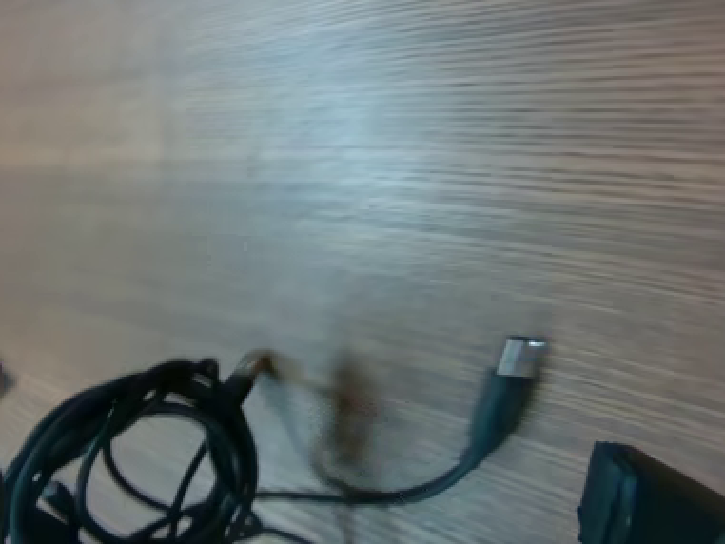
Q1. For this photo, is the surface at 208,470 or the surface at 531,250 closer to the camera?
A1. The surface at 531,250 is nearer.

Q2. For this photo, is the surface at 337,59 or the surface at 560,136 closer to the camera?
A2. The surface at 560,136 is nearer.

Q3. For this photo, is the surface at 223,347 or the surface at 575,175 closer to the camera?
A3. The surface at 575,175 is nearer.

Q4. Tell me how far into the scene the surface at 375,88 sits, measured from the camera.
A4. It's roughly 9.2 inches from the lens.

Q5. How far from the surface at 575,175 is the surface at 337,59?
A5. My estimate is 4.0 inches.

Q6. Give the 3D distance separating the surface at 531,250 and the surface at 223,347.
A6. About 6.0 inches.

